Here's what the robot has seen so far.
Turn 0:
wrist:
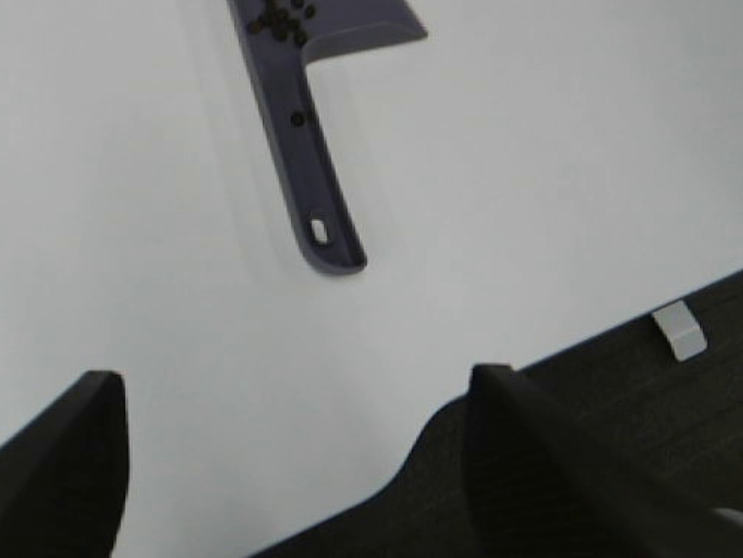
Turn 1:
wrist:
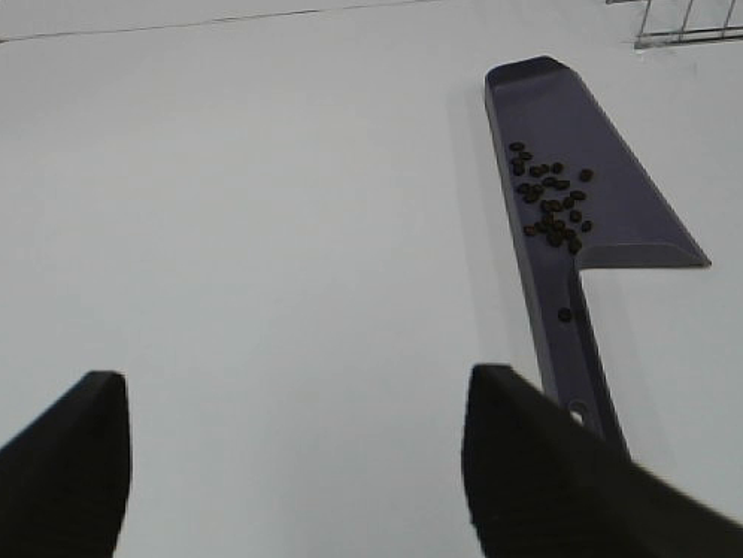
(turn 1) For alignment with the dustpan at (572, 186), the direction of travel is right.
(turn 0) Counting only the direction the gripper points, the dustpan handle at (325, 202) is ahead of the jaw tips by 24.8 cm.
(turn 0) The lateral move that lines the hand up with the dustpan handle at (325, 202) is 2.0 cm right.
